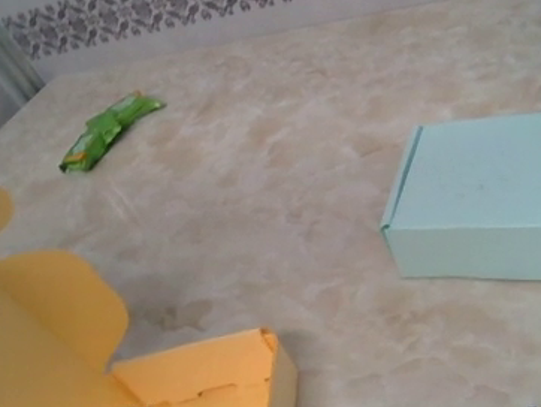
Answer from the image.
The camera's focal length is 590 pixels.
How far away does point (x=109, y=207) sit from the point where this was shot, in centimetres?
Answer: Point (x=109, y=207) sits about 58.0cm away.
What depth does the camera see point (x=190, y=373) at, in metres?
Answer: Point (x=190, y=373) sits about 0.344m away.
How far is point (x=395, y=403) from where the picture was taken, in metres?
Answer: Looks like 0.301m.
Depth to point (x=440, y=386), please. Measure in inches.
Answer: 11.7in.
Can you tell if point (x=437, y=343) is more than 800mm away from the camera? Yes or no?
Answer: no
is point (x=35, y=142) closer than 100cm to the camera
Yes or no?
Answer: yes
